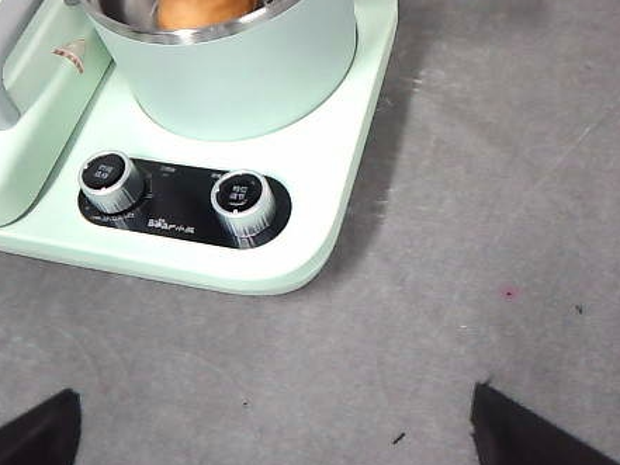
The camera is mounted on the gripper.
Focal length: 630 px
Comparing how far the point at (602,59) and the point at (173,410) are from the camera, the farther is the point at (602,59).
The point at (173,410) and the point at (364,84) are 23 centimeters apart.
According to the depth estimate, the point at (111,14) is 35 centimeters from the camera.
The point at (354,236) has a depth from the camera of 41 centimeters.
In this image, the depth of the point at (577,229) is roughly 39 centimeters.
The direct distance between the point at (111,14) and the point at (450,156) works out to 23 centimeters.
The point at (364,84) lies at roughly 40 centimeters from the camera.
